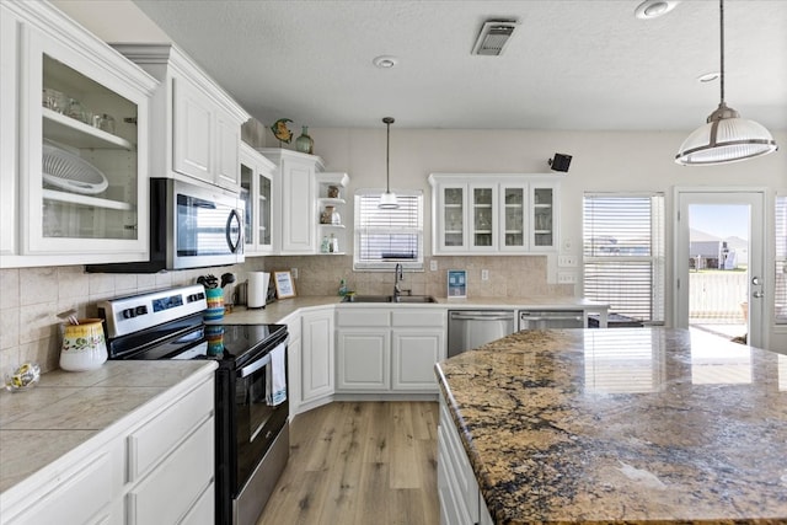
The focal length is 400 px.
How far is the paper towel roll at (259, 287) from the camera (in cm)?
311.5
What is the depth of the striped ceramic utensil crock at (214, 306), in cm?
256.6
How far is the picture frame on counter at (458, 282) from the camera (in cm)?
391.6
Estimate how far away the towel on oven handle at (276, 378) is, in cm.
214.8
